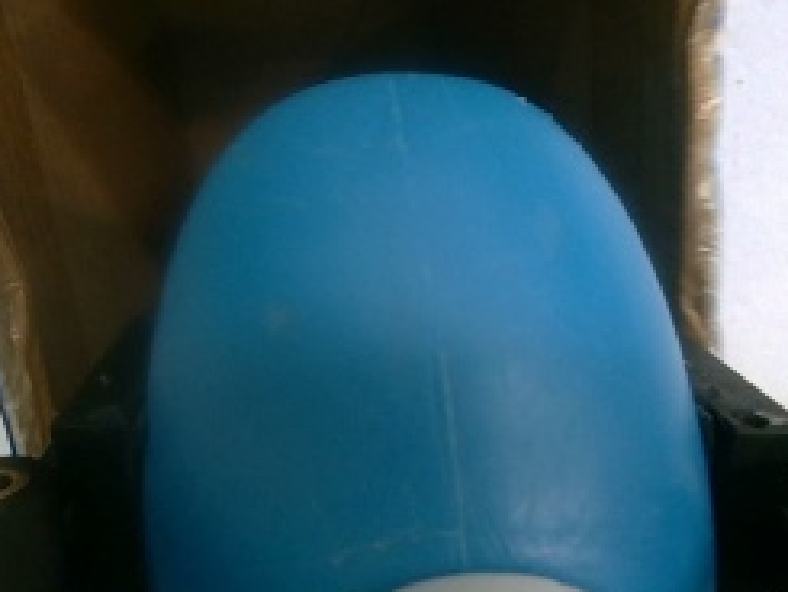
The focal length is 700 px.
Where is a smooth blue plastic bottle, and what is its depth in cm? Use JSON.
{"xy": [422, 407], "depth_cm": 6.6}
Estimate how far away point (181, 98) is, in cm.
23.7
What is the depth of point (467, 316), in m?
0.069
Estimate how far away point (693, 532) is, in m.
0.069
